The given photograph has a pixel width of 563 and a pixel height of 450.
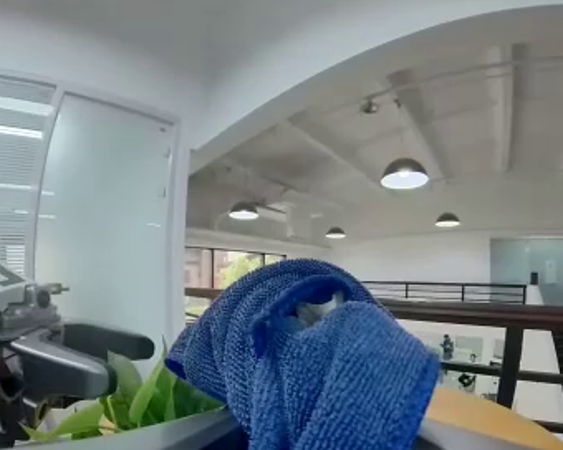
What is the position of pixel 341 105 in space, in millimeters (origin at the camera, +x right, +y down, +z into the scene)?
(844, -1788, 3584)

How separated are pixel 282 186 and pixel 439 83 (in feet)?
11.622

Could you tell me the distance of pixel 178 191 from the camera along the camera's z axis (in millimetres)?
1965

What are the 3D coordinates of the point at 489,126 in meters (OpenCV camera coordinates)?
(3.438, -1.879, 3.480)

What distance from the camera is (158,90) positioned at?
1.932 meters

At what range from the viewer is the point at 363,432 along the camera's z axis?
5.3 cm

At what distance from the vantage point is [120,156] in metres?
1.713

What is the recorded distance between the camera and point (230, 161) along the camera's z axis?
495.5cm

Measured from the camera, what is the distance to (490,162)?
14.717 ft

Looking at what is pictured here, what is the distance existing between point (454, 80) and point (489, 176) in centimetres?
342.8

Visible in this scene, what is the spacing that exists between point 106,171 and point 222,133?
861 millimetres

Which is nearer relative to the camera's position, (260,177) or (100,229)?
(100,229)

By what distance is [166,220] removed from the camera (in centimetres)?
188.9

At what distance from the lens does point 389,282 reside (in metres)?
6.166

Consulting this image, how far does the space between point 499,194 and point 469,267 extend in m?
1.882

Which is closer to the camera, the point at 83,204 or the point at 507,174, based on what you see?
the point at 83,204

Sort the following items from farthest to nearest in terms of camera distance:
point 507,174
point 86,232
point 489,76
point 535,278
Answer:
point 507,174 > point 535,278 > point 489,76 > point 86,232
